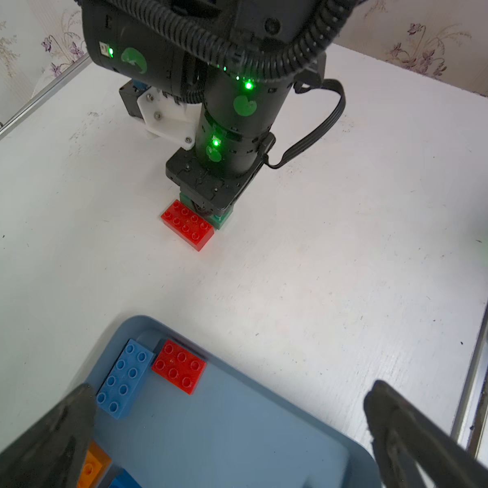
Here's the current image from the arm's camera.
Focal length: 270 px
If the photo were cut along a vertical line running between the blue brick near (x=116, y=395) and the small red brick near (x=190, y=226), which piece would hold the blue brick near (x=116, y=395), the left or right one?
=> Left
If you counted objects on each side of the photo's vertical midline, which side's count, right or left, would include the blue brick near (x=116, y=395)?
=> Left
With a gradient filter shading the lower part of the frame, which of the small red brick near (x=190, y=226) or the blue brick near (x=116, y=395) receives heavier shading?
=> The blue brick
